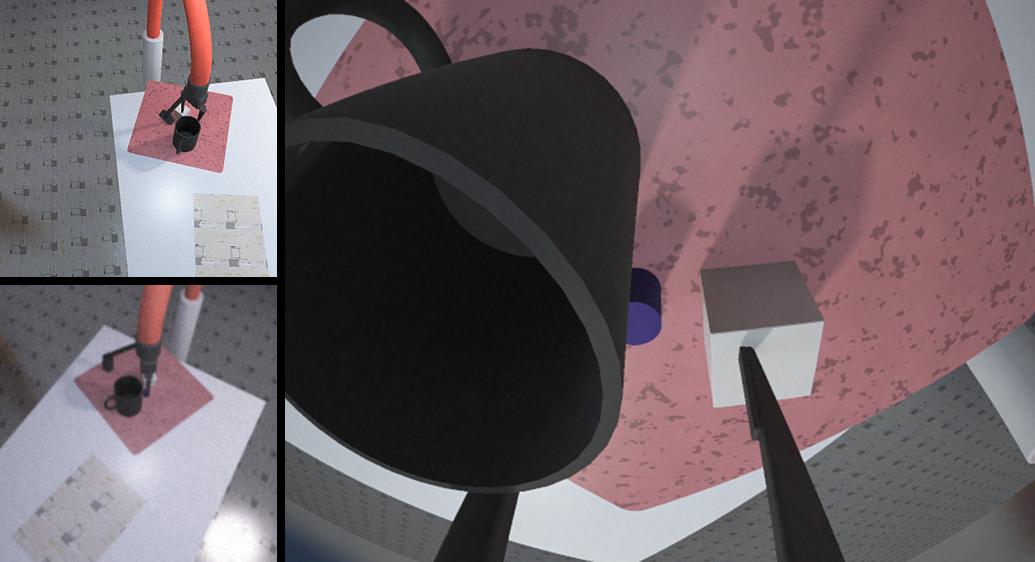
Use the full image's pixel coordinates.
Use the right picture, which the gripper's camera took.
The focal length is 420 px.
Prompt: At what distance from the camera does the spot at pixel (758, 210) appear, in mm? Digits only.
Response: 160

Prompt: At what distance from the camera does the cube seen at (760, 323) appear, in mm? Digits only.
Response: 143

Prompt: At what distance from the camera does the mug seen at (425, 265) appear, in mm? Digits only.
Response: 130

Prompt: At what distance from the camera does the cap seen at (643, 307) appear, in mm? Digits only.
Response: 156

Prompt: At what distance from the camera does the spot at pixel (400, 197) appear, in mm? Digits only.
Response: 122

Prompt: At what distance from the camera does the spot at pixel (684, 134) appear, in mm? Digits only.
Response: 143

